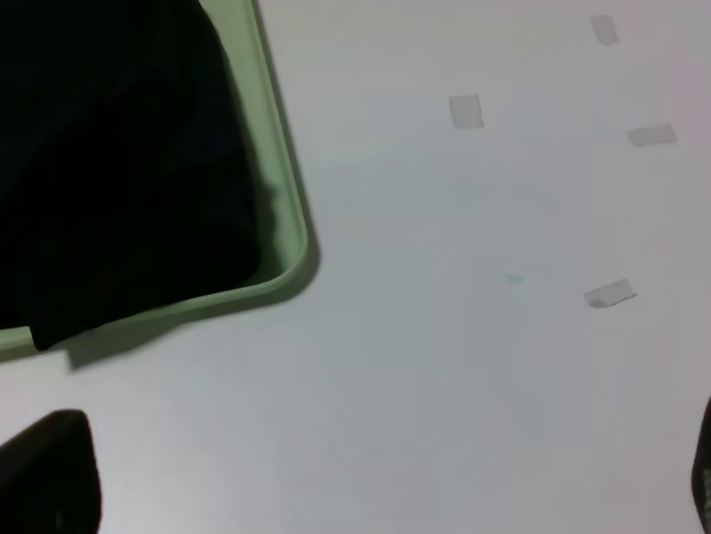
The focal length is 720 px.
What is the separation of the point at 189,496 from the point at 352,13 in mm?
348

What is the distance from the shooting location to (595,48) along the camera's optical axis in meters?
0.50

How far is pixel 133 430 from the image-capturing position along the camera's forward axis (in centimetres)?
37.2

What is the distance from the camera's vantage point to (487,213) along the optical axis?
434mm

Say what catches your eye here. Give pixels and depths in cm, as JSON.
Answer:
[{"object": "tray", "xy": [290, 225], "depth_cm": 42.9}, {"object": "bare white table", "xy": [478, 345], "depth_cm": 39.1}]

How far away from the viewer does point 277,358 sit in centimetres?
39.1

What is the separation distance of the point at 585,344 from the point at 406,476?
0.395 ft

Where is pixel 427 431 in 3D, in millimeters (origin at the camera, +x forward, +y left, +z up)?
(368, -37, -83)

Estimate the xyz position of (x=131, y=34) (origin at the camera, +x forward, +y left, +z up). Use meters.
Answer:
(0.415, 0.126, 0.131)

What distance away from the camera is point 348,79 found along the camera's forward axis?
493 millimetres

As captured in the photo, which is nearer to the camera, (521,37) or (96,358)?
(96,358)

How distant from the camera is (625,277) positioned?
1.349 feet

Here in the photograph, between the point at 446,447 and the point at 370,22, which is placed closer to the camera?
the point at 446,447

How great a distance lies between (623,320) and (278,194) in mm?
210

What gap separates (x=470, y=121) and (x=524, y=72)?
58 millimetres

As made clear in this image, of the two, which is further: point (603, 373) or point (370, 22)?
point (370, 22)

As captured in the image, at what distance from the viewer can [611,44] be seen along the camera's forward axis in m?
0.50

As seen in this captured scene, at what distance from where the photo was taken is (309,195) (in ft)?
1.46
